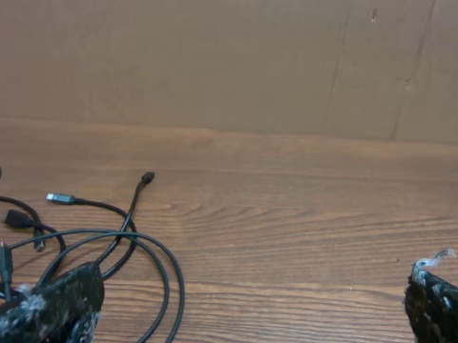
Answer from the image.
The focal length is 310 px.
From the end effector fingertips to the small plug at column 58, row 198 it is 37.2 centimetres.
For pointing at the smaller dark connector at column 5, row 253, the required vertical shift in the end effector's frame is down.
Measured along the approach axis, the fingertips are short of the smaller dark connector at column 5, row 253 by 12.6 centimetres.
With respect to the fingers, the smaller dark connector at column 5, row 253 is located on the left.
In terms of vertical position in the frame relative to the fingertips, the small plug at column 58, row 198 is further up.
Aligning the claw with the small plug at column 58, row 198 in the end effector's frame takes 24.5 centimetres left and 12.2 centimetres down.
